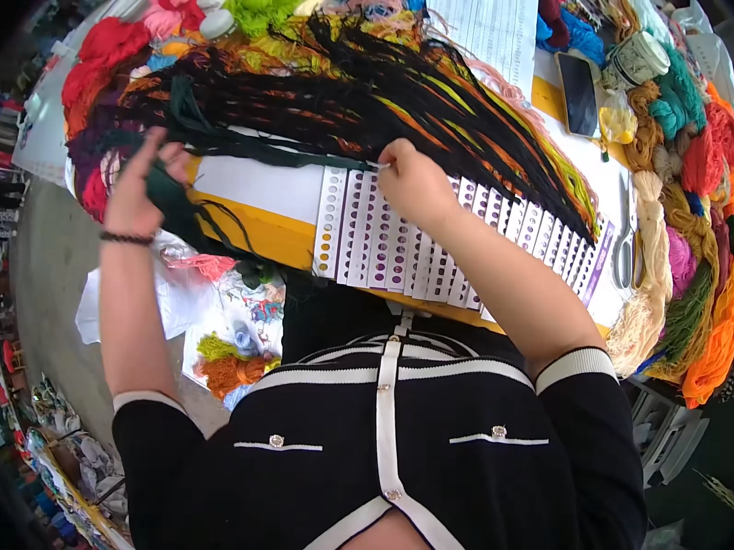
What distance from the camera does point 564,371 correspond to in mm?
208

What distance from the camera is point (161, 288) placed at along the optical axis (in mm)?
742

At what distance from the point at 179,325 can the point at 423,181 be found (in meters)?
0.954

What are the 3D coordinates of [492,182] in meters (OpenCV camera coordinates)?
(0.174, -0.130, 0.356)

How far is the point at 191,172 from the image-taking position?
0.397m

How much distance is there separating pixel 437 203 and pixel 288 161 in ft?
0.760

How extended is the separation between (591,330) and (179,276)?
1.089m

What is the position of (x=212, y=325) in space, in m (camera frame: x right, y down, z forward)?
(-0.679, 0.218, 1.104)

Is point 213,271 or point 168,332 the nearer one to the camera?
point 168,332

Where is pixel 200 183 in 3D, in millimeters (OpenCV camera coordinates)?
(-277, -152, 397)

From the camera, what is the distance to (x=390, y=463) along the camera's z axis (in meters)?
0.186

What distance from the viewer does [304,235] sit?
0.392 metres

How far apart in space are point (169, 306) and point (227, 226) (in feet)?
2.015

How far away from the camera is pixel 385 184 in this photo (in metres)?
0.321

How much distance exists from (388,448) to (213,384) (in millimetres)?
1225

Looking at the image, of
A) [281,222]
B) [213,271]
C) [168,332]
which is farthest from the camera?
[213,271]

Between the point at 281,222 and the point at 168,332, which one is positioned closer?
the point at 281,222

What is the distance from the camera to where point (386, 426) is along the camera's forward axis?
0.211 metres

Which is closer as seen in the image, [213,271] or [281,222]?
[281,222]

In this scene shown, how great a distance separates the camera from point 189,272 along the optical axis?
0.902 metres

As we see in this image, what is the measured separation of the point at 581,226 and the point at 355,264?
1.174 ft

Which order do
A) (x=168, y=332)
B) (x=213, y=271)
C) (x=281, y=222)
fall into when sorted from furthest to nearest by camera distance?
1. (x=213, y=271)
2. (x=168, y=332)
3. (x=281, y=222)

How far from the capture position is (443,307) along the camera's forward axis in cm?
38.8
